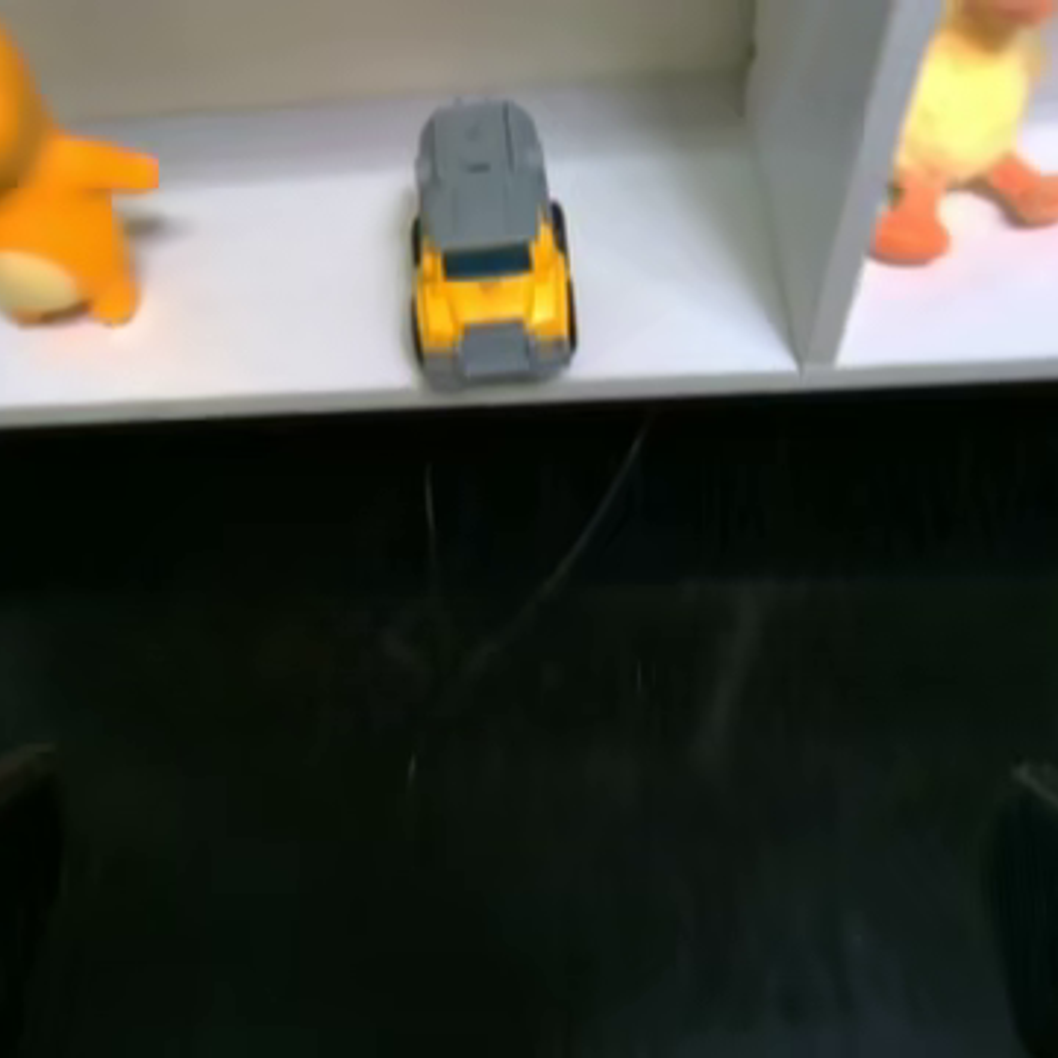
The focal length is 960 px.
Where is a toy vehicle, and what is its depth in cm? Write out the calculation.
Location: (492, 310)
Opposite edges: (474, 105), (499, 377)
Apparent size = sqrt((499 - 474)**2 + (377 - 105)**2) = 273 px
Real size ~ 10.2 cm
Distance = focal length * real size / apparent size = 960 * 10.2 / 273 = 35.9 cm
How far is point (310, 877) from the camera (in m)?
0.366
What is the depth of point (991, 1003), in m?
0.321
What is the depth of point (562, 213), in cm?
38.9
